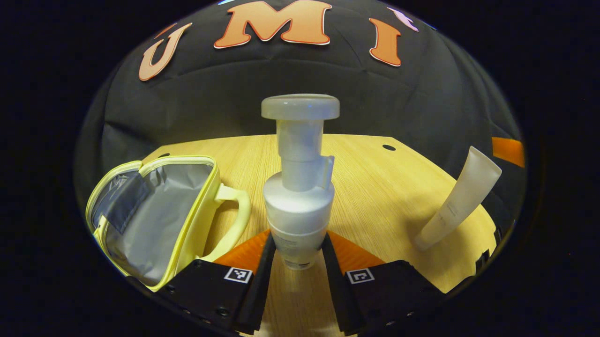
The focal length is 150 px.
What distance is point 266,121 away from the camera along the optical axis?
1.704ft

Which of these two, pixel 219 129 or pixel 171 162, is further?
pixel 219 129

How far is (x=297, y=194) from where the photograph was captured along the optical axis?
0.087 metres

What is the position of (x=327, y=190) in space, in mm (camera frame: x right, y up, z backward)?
(18, -14, -91)

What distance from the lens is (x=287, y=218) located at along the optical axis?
8.5 centimetres

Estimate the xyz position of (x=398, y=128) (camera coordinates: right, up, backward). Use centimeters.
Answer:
(49.0, 24.3, -59.3)

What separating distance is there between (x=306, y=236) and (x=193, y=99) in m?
0.600

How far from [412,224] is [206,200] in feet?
1.080

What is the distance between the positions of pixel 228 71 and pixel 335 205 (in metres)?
0.533

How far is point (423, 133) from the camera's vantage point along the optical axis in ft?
2.070

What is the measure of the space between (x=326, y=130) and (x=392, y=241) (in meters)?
0.500

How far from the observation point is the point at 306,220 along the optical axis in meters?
0.085

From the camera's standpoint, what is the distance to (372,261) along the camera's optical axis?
0.077 metres

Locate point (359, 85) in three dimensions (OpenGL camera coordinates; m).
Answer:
(0.223, 0.359, -0.436)

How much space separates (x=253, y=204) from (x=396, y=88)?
0.714 meters

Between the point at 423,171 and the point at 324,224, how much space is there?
444 millimetres

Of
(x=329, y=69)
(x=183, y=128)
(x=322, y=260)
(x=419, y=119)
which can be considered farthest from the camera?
(x=419, y=119)

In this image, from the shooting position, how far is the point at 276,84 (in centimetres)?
41.3

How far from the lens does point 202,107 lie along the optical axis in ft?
1.380

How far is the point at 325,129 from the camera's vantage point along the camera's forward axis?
564mm

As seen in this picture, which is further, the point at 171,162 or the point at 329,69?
the point at 329,69

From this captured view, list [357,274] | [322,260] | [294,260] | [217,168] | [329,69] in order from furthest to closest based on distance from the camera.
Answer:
[329,69] > [217,168] > [322,260] > [294,260] > [357,274]

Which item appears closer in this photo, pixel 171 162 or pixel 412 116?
pixel 171 162
